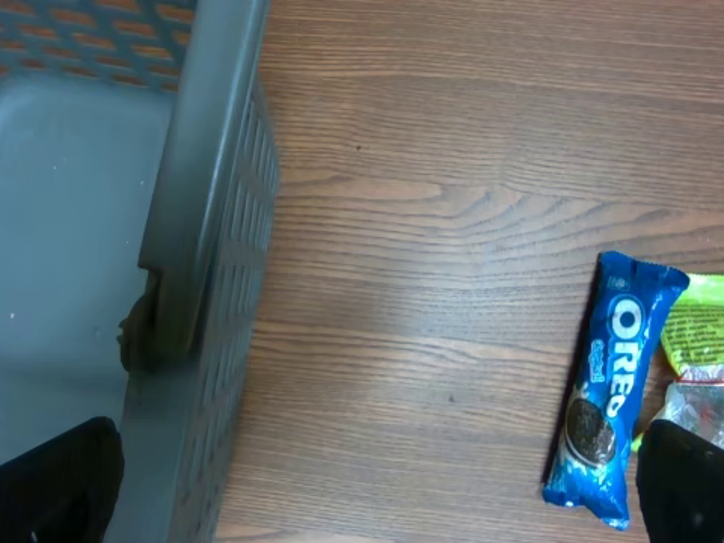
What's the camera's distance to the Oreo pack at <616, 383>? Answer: 13.9 in.
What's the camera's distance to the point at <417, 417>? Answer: 15.2 in.
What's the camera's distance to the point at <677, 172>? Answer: 15.5 in.
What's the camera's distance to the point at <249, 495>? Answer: 15.1 in.
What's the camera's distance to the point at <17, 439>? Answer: 15.0 in.
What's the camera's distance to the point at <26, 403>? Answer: 15.0 in.
